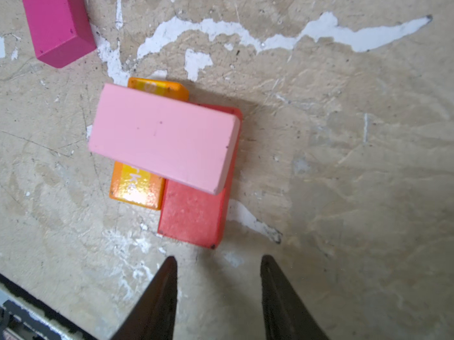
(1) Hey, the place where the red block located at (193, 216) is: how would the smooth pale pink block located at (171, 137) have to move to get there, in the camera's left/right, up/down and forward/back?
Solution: 0.007 meters right, 0.033 meters down and 0.012 meters forward
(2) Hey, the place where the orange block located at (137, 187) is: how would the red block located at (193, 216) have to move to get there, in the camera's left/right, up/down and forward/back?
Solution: 0.027 meters left, 0.011 meters up and 0.006 meters forward
